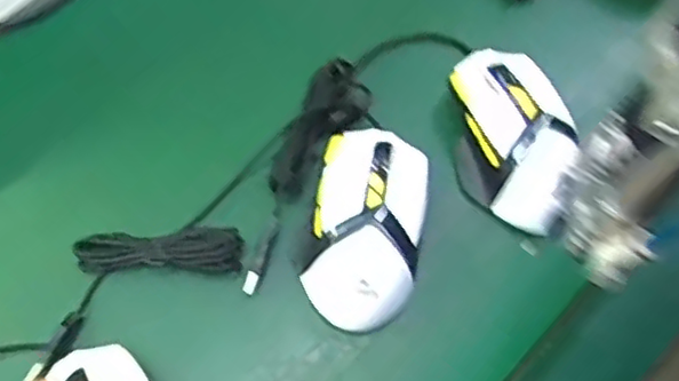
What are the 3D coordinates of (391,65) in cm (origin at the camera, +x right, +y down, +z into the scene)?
(3.5, -8.3, 48.1)

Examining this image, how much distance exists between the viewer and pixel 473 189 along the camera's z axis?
0.455m

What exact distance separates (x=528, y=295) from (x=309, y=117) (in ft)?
0.569

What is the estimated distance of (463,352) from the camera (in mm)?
428

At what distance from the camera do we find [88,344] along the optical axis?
41.9cm

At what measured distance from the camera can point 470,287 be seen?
0.439 meters

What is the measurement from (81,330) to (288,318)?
0.121 metres

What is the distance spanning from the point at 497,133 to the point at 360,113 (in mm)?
90

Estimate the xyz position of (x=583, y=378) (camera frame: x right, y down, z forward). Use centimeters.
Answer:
(14.1, 10.8, 42.0)

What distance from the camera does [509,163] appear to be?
439mm

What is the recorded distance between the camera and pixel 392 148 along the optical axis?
1.507 ft

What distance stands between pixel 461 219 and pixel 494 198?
2.5cm

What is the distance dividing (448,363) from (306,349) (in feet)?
0.275

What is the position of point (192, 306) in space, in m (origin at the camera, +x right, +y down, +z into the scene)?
(-0.086, 0.068, 0.425)

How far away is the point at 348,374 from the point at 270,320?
0.055m

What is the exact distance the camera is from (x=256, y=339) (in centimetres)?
42.1

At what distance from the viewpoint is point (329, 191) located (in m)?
0.423

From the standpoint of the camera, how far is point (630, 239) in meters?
0.223
